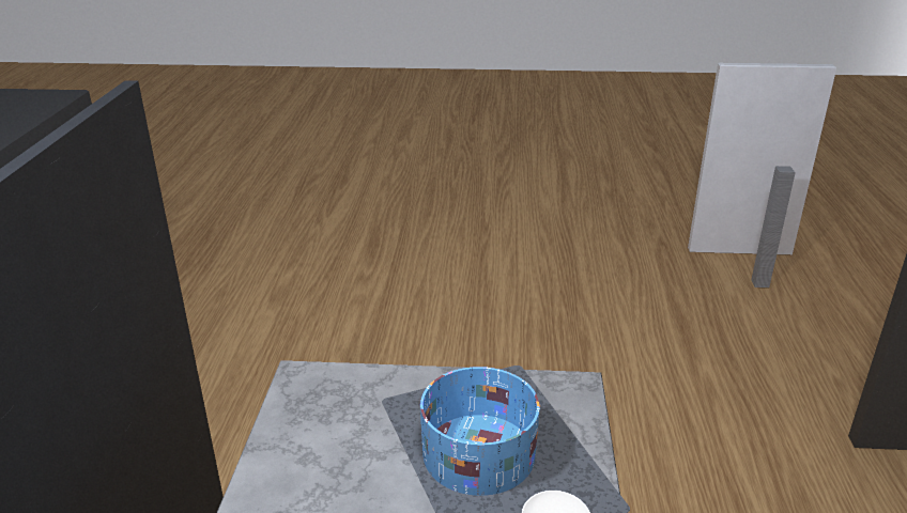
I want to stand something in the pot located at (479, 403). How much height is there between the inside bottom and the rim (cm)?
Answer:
9
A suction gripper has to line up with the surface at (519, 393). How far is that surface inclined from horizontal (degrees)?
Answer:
90
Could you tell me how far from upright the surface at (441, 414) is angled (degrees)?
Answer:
1
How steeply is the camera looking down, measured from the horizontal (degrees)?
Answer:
30
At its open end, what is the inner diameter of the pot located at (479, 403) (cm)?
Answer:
16
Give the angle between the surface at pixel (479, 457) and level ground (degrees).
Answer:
90
